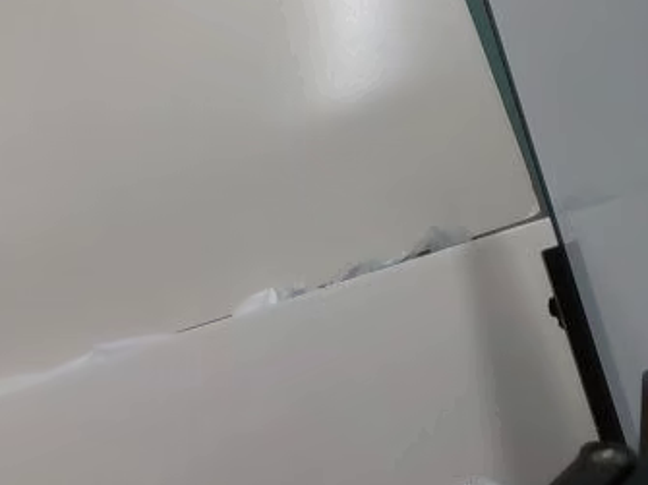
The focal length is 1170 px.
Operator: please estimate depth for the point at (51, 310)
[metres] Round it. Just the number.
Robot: 1.31
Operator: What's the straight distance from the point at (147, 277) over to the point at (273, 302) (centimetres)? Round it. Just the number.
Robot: 15
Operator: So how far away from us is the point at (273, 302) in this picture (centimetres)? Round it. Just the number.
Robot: 124
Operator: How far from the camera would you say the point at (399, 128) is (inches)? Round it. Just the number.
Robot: 51
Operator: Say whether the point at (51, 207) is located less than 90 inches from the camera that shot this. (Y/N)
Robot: Y
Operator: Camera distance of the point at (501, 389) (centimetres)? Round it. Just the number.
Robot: 107
